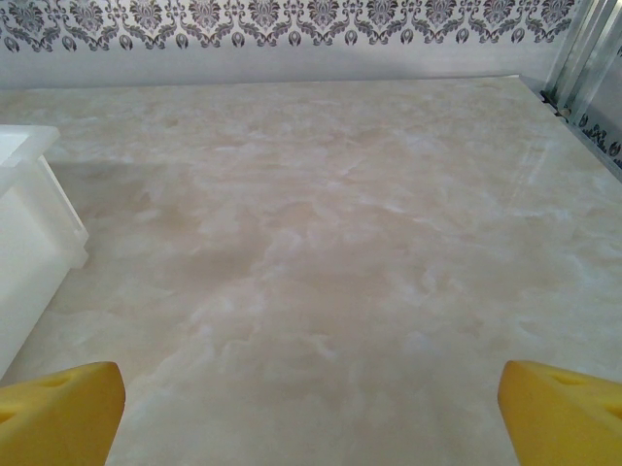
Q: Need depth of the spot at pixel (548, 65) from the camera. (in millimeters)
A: 428 mm.
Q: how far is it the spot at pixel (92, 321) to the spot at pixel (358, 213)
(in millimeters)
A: 178 mm.
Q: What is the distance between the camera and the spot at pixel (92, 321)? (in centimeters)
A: 21.1 cm.
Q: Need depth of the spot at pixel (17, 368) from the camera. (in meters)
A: 0.192 m.
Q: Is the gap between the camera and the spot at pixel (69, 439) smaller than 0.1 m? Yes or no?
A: Yes.
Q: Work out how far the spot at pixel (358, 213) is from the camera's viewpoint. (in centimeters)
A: 27.2 cm.
